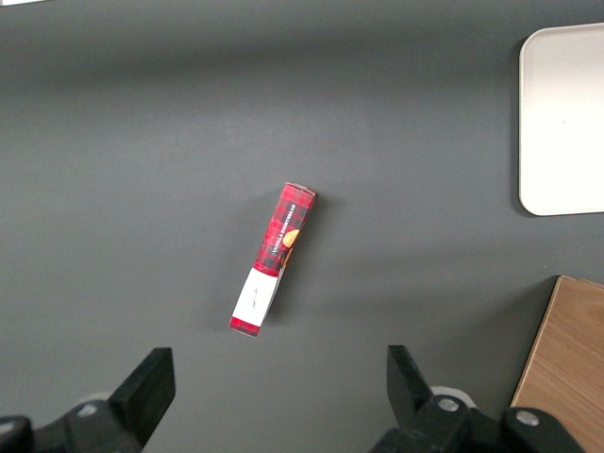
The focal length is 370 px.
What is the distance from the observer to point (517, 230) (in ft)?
1.77

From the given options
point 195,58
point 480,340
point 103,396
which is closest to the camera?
point 195,58

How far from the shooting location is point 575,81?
50.8 centimetres

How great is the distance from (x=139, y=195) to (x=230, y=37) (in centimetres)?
26.8

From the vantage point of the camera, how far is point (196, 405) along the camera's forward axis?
0.60 m

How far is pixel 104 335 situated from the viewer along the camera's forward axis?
0.59 meters

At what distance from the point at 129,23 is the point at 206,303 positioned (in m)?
0.42

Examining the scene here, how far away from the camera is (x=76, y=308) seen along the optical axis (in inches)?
22.82

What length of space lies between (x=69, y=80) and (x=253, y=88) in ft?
0.89

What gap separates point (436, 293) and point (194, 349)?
38.9 cm

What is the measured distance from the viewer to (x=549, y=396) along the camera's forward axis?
51.0 centimetres

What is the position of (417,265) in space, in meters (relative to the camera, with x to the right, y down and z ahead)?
(0.170, 0.052, 0.551)

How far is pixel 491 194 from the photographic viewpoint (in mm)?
533

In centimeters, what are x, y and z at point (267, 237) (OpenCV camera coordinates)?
(-4.9, 0.8, 48.6)

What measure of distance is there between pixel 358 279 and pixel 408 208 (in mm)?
131

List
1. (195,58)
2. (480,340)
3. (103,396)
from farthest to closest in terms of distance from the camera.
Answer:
(103,396) > (480,340) > (195,58)

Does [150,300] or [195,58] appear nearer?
[195,58]

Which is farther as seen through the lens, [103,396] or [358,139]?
[103,396]

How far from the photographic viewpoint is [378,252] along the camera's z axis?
55.0 centimetres

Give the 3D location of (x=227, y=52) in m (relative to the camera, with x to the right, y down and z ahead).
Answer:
(-0.109, -0.255, 0.519)

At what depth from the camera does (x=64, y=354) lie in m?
0.59

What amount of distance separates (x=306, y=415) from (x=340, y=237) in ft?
0.98
